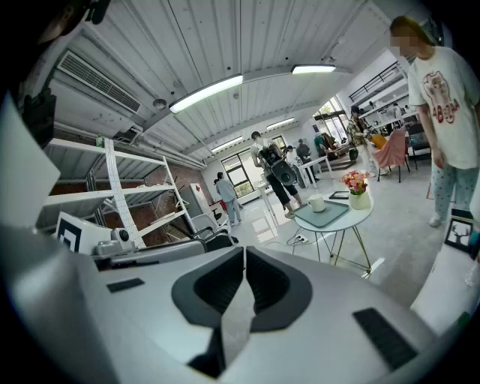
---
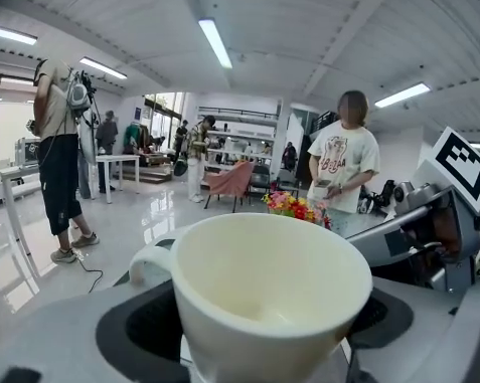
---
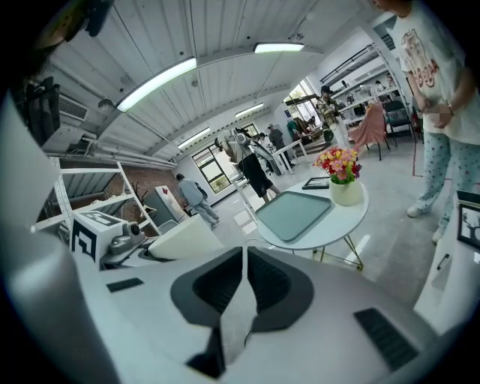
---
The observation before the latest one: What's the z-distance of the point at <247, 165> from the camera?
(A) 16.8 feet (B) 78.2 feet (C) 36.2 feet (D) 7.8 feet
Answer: (D) 7.8 feet
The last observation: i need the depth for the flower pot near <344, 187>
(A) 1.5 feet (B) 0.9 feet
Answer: (B) 0.9 feet
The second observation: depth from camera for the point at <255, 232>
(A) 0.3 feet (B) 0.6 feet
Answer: (A) 0.3 feet
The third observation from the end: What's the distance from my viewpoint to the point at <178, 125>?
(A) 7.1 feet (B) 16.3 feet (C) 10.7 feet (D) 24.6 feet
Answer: (A) 7.1 feet
